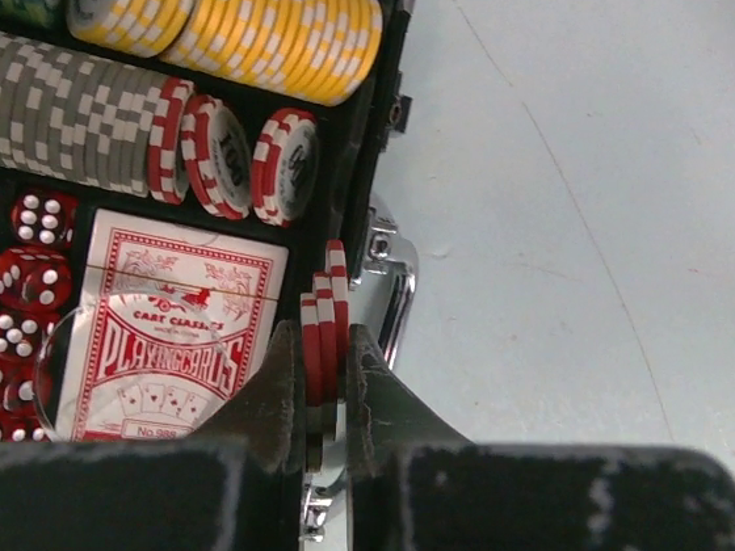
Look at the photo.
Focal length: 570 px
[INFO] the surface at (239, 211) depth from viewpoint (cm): 18.7
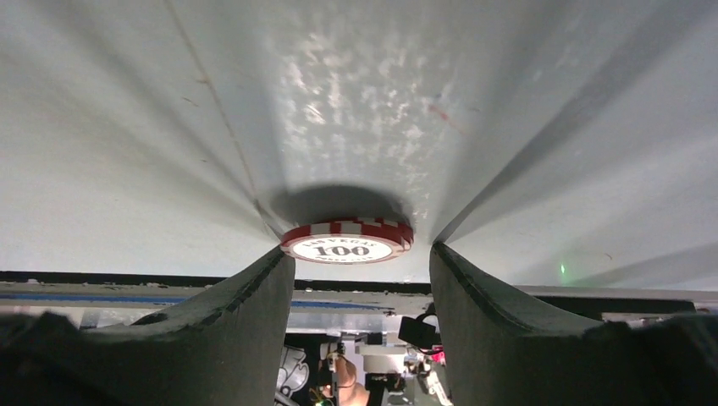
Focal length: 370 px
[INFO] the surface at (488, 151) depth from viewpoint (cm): 7.8
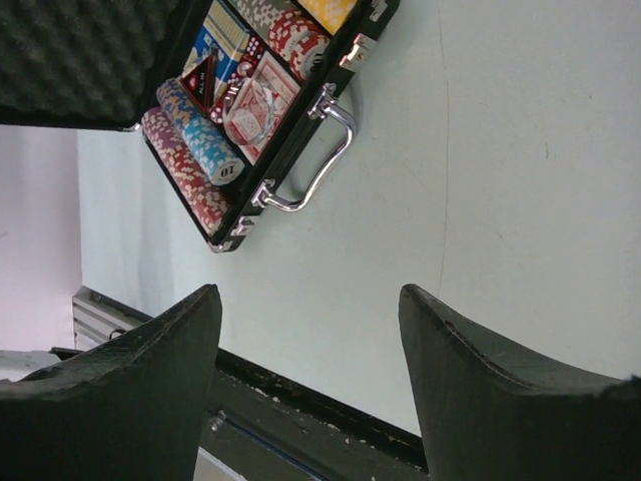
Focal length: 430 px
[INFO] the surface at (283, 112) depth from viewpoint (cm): 38.9
